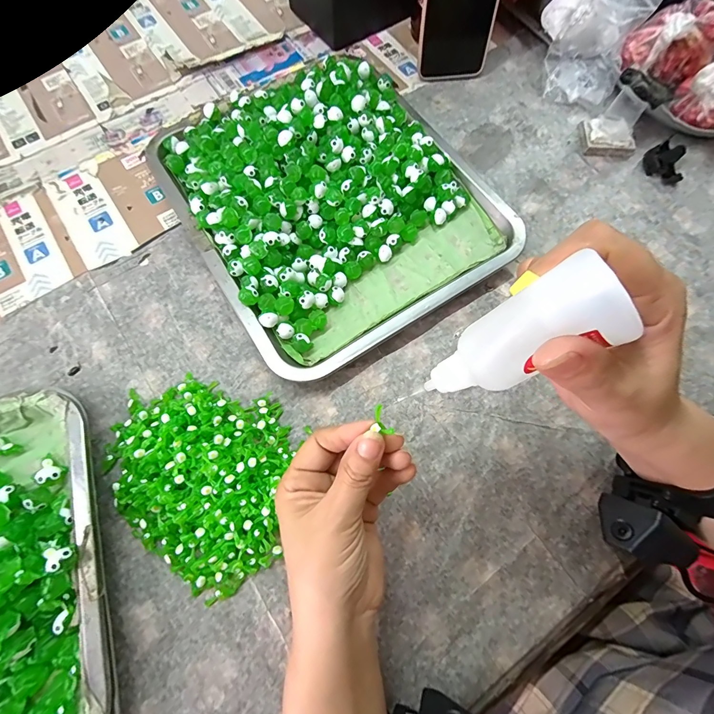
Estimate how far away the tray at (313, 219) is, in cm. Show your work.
Edge pixels: (231, 91), (385, 340)
Actual size ~ 27.5 cm
Size in pixels = sqrt((385 - 231)**2 + (340 - 91)**2) = 293 px
Focal length ~ 360 px
Distance from the camera = focal length * actual size / size in pixels = 360 * 27.5 / 293 = 33.8 cm
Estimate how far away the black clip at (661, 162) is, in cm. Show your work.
Edge pixels: (667, 139), (667, 185)
Actual size ~ 4.8 cm
Size in pixels = 185 - 139 = 46 px
Distance from the camera = focal length * actual size / size in pixels = 360 * 4.8 / 46 = 37.6 cm
